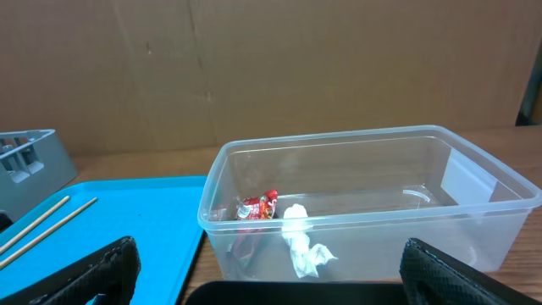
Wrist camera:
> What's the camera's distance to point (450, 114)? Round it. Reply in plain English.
Point (450, 114) lies at roughly 61 cm from the camera.
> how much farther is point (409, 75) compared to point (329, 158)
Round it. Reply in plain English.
Point (409, 75) sits deeper in the scene than point (329, 158), by 15 cm.
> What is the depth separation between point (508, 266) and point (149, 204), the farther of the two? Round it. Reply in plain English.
Taking point (508, 266) as the reference, point (149, 204) is farther away by 16 cm.
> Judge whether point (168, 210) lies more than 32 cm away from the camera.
Yes
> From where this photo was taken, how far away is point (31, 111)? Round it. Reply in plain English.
Point (31, 111) sits 62 cm from the camera.
